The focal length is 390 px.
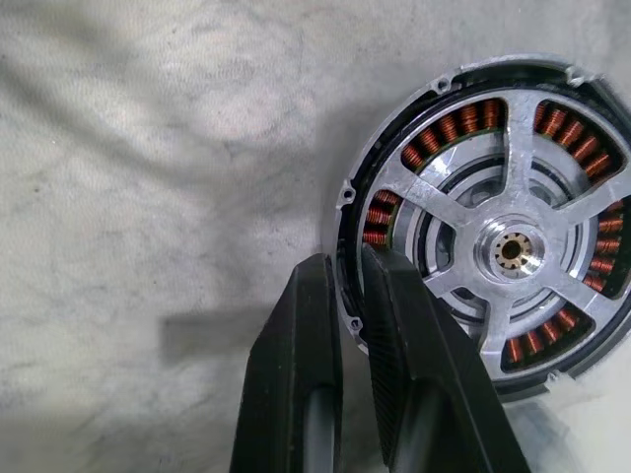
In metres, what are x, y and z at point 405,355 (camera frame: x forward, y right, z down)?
(0.063, 0.015, 0.019)

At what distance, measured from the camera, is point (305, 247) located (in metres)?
0.115

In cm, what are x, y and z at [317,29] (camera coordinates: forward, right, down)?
(11.2, 0.2, -6.0)

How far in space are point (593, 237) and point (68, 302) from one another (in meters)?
0.142

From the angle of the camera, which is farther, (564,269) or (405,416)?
(564,269)

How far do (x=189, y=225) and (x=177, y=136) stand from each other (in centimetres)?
2.4

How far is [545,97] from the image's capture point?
9.7cm

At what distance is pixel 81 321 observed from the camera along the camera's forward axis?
0.322 ft

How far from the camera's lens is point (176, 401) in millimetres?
107

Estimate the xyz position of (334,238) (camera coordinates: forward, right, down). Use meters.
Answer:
(0.108, 0.007, 0.001)

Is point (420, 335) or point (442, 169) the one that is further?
point (442, 169)

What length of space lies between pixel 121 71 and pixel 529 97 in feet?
0.337

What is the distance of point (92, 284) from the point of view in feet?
0.323

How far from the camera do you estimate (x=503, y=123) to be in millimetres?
101

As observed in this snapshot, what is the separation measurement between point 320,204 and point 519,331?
6.9cm

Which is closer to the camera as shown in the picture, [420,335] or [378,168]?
[420,335]

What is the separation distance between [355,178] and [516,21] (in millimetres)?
89

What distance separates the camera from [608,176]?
4.10 inches

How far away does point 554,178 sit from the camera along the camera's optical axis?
0.106m

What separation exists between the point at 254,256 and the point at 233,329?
2.2 centimetres

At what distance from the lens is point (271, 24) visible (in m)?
0.108
